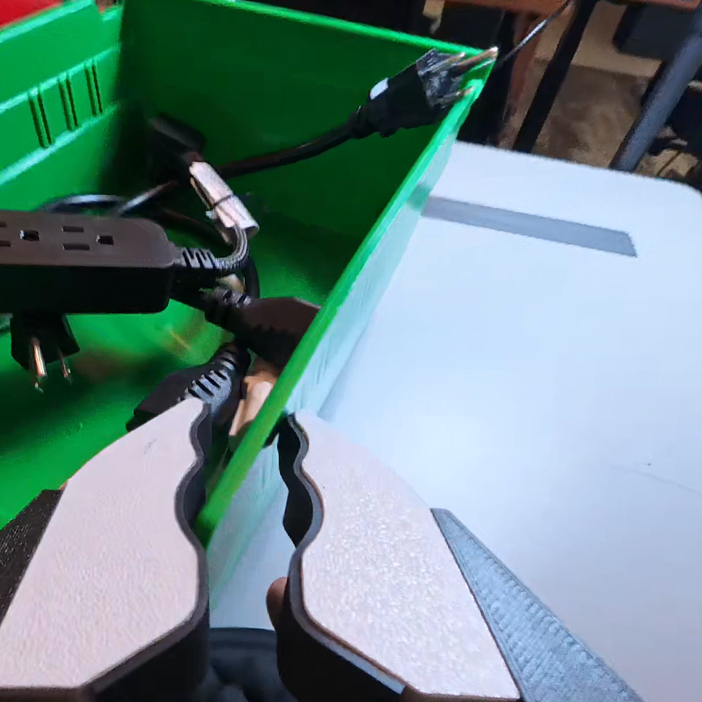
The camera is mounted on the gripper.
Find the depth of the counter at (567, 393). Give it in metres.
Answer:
0.337m
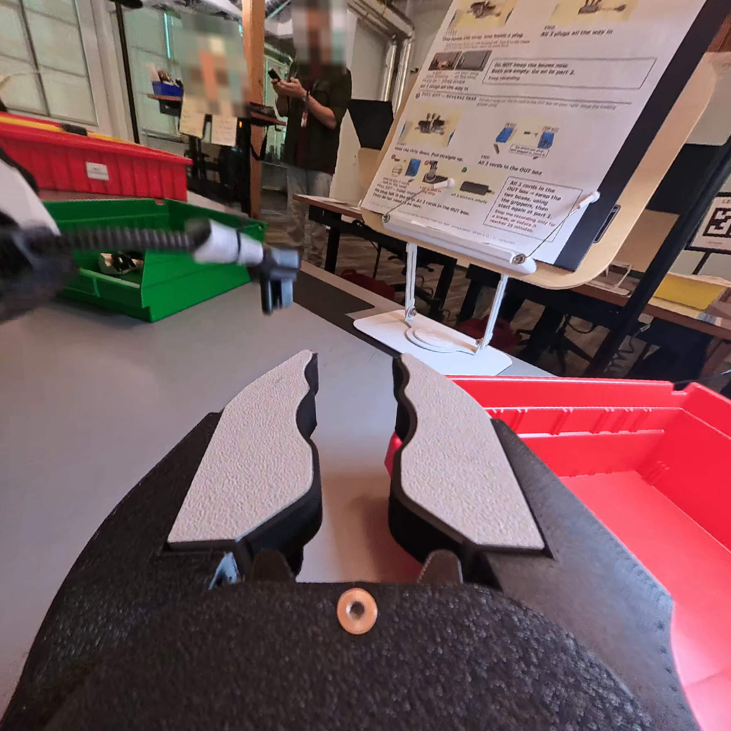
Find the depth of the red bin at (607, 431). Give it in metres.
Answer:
0.302m
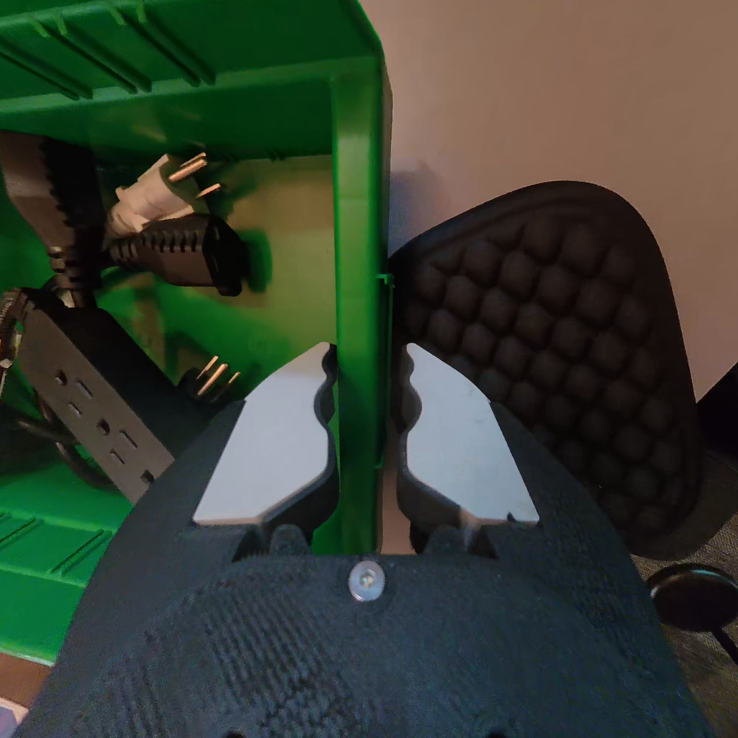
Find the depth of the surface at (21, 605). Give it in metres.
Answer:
0.136m
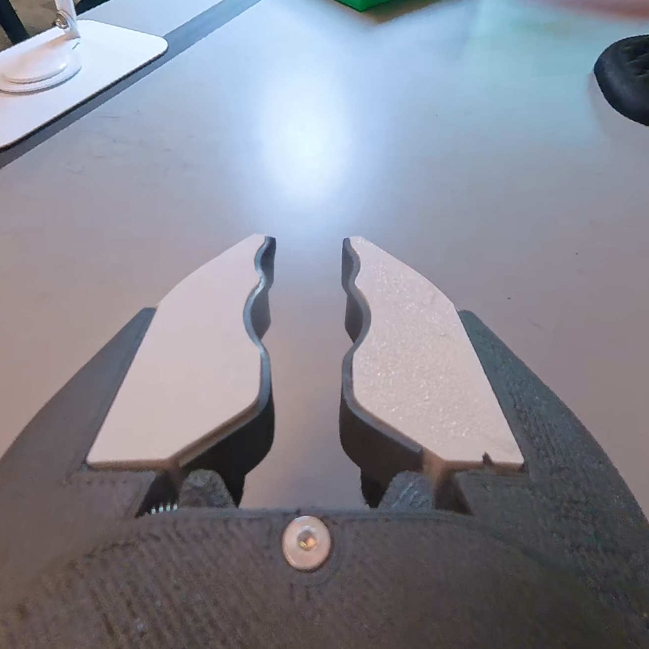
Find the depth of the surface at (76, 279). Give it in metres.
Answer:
0.237m
